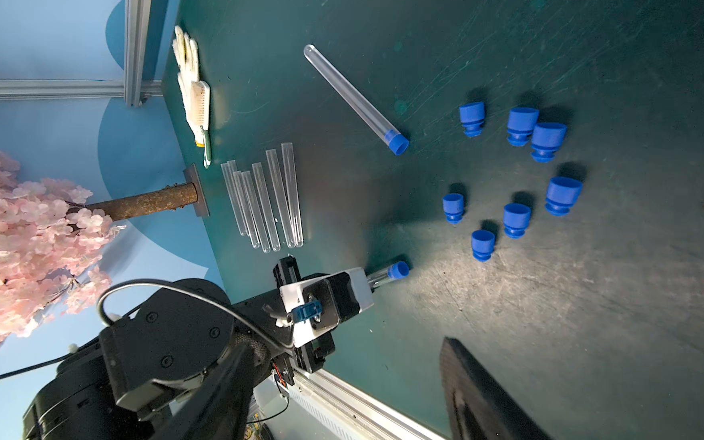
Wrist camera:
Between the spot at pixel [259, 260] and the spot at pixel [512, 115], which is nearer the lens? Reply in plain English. The spot at pixel [512, 115] is closer.
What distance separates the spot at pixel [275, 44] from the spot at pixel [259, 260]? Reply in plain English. I get 15.1 in.
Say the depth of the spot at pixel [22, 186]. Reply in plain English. 21.4 in.
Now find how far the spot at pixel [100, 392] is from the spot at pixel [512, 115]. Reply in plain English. Estimated: 12.6 in.
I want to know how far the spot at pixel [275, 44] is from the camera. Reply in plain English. Approximately 13.1 in.
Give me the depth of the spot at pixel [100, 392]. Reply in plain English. Roughly 7.1 in from the viewpoint.
